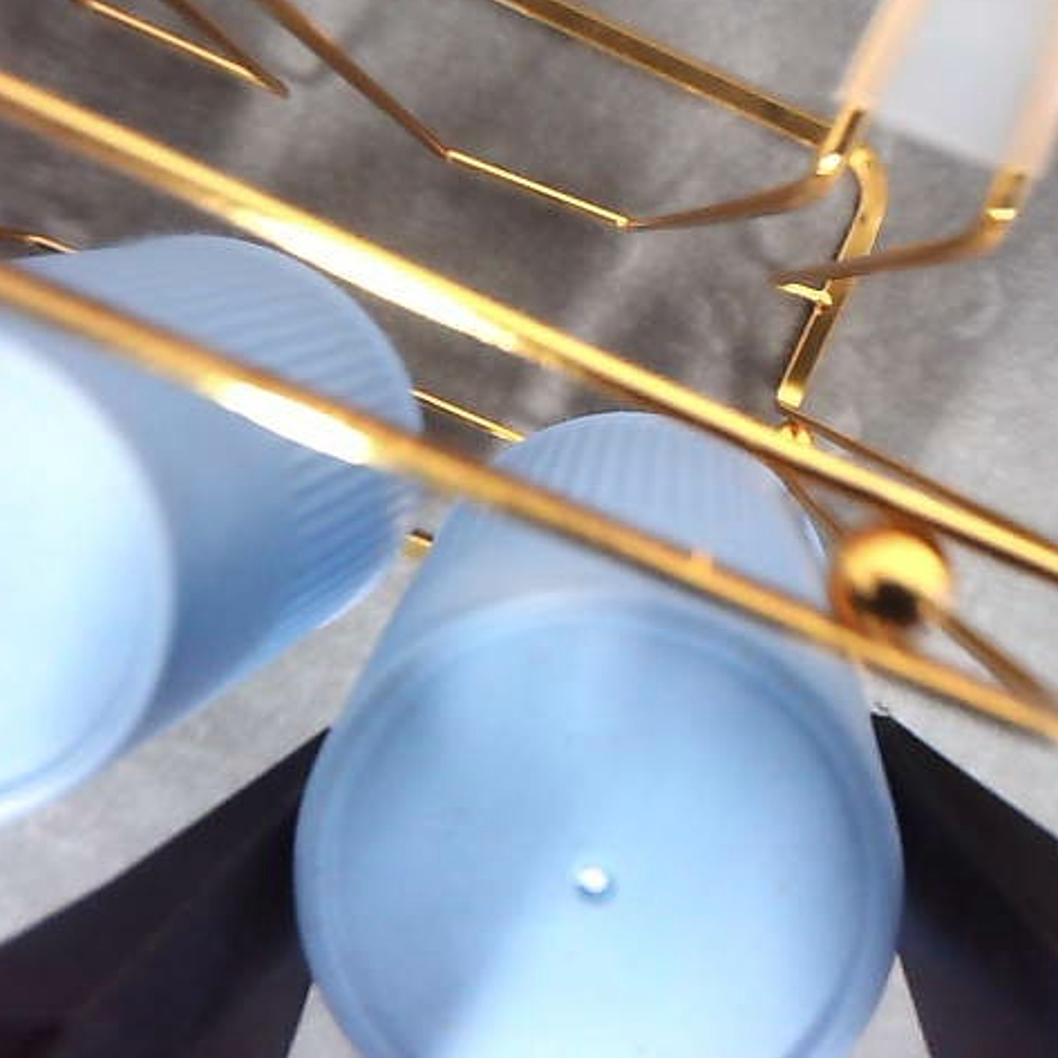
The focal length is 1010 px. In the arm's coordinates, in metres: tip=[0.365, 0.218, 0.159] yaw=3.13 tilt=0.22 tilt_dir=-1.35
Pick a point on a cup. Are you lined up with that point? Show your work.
Cup: pixel (593, 860)
Going straight down, the gripper lands at: (609, 760)
Gap right in the image ≈ 0.000 m
Gap up in the image ≈ 0.004 m
Image right, in the arm's axes = (cos(yaw), sin(yaw)) = (cos(3.13), sin(3.13)) = (-1.000, 0.012)
Image up, in the arm's axes = (-sin(yaw), cos(yaw)) = (-0.012, -1.000)
Move = gap right × image right + gap up × image up = 0.000 × (-1.000, 0.012) + 0.004 × (-0.012, -1.000) = (0.000, -0.004) m
New position = tip + move = (0.365, 0.218) + (0.000, -0.004) = (0.365, 0.214) m
Length of the move = √(0.000² + (-0.004)²) = 0.004 m
Lined up (within 0.02 m)? 0.004 < 0.02, so yes
